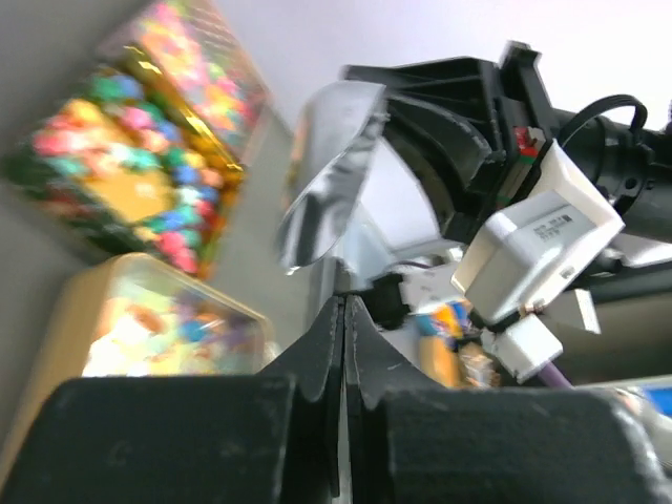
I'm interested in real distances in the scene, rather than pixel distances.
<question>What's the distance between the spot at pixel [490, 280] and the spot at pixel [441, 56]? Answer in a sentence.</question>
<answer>Going straight from the spot at pixel [490, 280] to the spot at pixel [441, 56] covers 0.608 metres.</answer>
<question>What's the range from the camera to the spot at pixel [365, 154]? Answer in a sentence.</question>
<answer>In this image, the depth of the spot at pixel [365, 154] is roughly 0.228 metres.</answer>
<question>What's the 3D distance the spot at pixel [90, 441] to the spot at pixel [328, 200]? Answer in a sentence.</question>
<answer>The straight-line distance between the spot at pixel [90, 441] and the spot at pixel [328, 200] is 0.173 metres.</answer>
